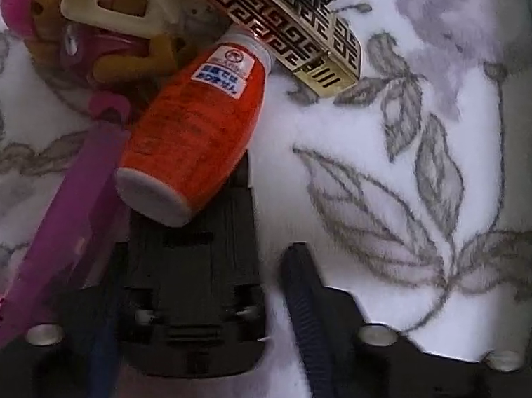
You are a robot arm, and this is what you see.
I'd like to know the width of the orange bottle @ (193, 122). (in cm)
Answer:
2.7
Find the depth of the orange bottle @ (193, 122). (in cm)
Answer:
10.5
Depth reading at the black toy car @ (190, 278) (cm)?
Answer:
9.8
